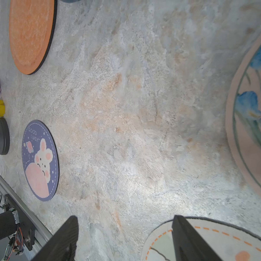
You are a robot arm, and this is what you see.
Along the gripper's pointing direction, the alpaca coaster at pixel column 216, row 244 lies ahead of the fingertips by 2.1 centimetres.
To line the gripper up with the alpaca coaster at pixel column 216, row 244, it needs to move 8.7 centimetres to the right.
